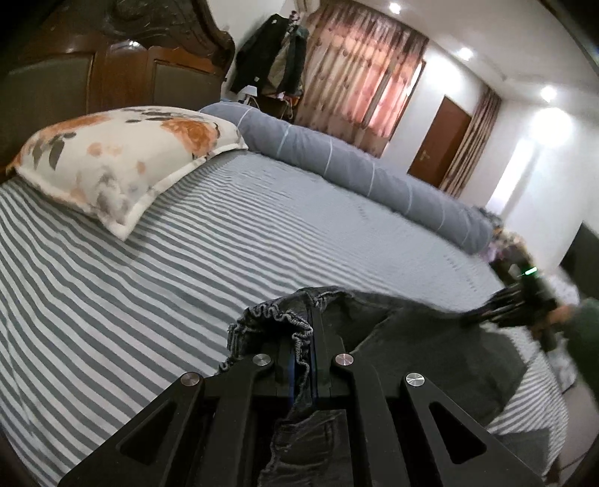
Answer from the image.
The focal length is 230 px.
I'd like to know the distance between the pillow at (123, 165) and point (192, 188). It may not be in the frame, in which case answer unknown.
about 19.0 cm
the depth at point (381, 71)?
about 236.3 cm
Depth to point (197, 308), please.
about 21.6 cm
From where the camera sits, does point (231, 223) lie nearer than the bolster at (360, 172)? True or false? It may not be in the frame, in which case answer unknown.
true
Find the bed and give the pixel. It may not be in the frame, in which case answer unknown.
(194, 240)
